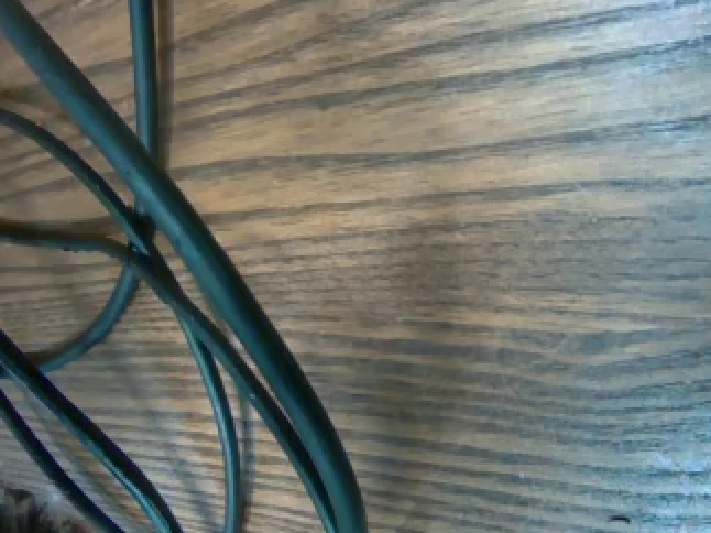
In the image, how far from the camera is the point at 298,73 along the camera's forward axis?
0.120 metres

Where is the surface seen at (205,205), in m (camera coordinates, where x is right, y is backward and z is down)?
(-0.029, -0.142, -0.012)

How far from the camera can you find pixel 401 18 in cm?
10.6

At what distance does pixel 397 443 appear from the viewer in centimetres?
13.2

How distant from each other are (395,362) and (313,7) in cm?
6.1

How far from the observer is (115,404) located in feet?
0.599

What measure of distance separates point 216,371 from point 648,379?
0.279ft

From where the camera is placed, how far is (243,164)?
0.133m

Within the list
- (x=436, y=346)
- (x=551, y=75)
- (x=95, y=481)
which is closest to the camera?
(x=551, y=75)

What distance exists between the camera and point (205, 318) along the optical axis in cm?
14.7

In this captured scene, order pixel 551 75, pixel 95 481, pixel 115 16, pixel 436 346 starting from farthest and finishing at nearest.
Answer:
pixel 95 481 → pixel 115 16 → pixel 436 346 → pixel 551 75

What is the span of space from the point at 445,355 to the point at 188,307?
56 millimetres

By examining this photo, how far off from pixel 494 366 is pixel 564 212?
0.029m

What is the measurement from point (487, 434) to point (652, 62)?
0.065 meters

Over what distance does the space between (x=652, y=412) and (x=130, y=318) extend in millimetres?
116

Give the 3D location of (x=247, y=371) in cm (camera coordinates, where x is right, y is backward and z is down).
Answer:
(-2.1, -14.7, 2.1)

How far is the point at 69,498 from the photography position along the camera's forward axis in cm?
20.2

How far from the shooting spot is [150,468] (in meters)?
0.183

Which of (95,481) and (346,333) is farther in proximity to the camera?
(95,481)

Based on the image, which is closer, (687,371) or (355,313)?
(687,371)

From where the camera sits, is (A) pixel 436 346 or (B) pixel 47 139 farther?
(B) pixel 47 139

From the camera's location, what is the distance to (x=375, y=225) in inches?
4.73

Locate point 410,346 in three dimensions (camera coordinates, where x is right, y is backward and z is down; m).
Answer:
(0.010, -0.124, 0.014)
